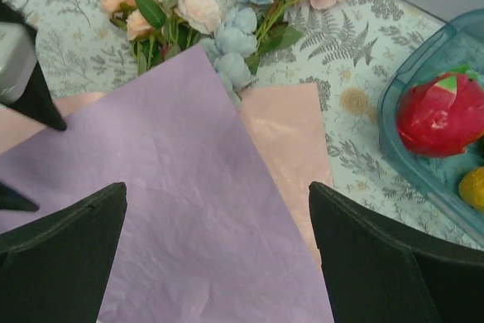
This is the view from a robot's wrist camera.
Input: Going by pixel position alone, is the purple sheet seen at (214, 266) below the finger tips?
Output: yes
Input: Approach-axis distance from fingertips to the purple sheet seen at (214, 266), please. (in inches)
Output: about 1.9 inches
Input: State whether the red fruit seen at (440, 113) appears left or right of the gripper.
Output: right
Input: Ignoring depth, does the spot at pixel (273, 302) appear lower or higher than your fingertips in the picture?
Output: lower
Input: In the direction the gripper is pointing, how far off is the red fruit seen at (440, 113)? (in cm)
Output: about 17.6 centimeters
